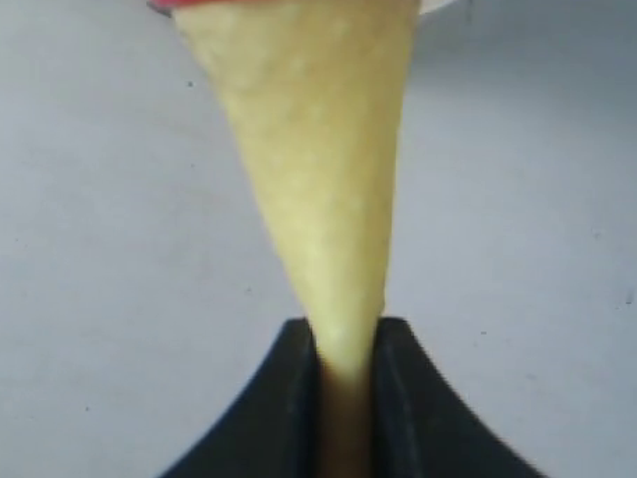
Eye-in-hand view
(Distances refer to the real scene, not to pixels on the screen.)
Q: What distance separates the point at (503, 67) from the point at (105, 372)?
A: 258 millimeters.
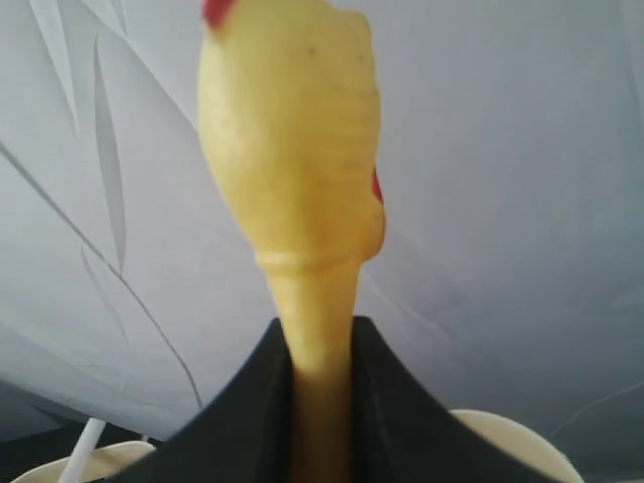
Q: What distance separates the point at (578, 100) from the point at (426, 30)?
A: 97 millimeters.
